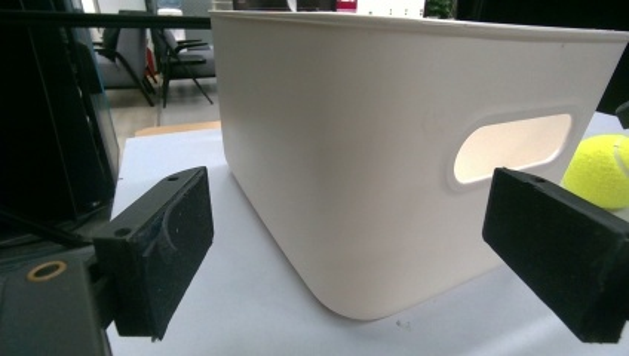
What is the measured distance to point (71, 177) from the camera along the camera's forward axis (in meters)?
1.238

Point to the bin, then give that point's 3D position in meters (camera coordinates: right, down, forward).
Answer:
[371, 149], at (0.022, -0.011, 0.126)

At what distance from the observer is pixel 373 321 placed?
0.619 feet

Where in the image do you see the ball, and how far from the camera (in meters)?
(601, 171), 0.277 meters

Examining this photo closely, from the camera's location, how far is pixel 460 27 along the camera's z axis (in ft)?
0.369

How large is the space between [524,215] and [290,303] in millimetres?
149

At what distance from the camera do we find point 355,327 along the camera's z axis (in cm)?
18.6

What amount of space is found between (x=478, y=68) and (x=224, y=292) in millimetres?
187

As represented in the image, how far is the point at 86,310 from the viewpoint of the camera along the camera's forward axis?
0.047 m

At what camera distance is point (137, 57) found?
8.145 ft

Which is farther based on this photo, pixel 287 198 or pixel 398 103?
pixel 287 198

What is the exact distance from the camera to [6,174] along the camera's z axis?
3.648 feet

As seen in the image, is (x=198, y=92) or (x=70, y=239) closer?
(x=70, y=239)

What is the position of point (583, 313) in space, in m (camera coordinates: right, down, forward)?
(0.062, 0.031, 0.074)

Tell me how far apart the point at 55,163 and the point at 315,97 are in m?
1.400

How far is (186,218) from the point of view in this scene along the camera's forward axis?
80mm

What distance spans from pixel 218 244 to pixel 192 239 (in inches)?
6.81

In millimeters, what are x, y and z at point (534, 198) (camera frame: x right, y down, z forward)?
(60, 5, 88)

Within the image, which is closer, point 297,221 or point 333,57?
point 333,57
